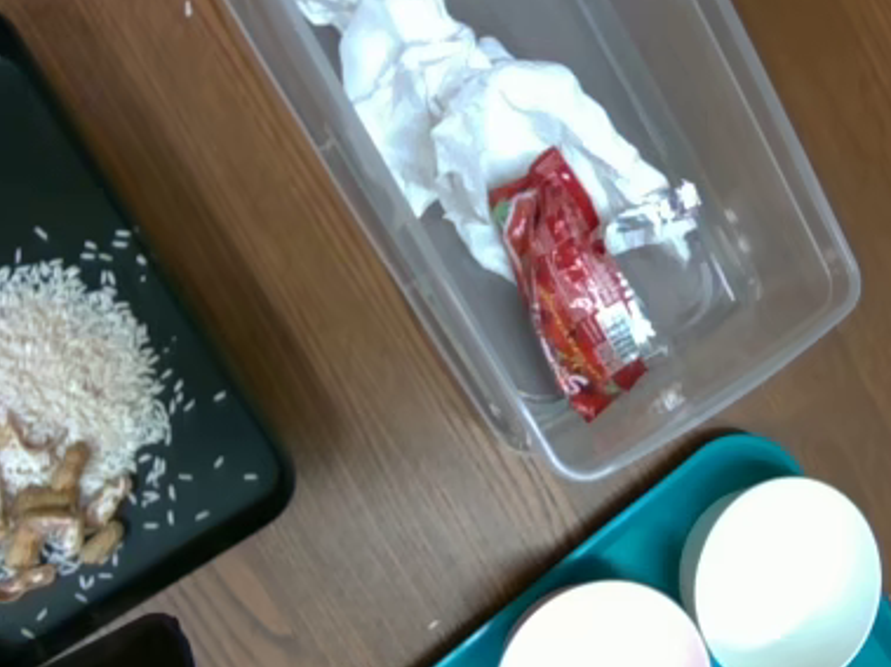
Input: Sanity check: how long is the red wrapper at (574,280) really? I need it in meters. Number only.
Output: 0.125
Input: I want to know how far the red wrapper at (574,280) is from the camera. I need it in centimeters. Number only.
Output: 39.9
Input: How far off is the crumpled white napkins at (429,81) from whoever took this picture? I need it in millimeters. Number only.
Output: 373
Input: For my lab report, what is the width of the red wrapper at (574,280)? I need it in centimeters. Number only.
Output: 5.2
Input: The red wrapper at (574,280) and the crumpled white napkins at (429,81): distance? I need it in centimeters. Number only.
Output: 12.2
